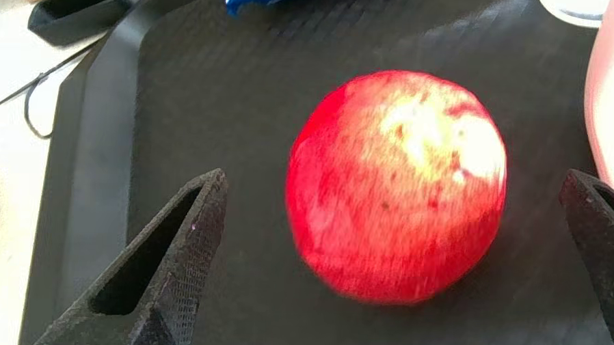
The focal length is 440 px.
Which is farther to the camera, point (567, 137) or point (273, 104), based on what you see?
point (273, 104)

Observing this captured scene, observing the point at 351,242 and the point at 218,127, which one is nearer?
the point at 351,242

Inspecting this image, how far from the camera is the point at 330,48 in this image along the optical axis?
25.4 cm

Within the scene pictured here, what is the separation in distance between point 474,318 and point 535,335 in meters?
0.02

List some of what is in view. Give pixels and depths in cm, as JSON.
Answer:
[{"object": "black textured tray", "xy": [194, 120], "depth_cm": 27.9}]

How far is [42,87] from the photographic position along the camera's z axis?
386mm

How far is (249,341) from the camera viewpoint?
0.21 m

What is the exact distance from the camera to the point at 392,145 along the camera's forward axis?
12.9 cm

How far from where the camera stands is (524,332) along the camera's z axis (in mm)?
161

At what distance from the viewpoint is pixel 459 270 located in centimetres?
13.7

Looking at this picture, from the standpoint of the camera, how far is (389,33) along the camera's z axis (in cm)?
24.1

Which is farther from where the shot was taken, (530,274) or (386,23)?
(386,23)

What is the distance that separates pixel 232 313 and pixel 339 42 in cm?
15.6

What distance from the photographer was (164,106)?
0.30 meters

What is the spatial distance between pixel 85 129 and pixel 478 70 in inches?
8.98

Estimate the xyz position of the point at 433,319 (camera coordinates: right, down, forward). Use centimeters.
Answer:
(5.3, 6.1, 17.7)

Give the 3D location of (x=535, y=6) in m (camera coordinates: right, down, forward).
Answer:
(0.112, -0.082, 0.210)
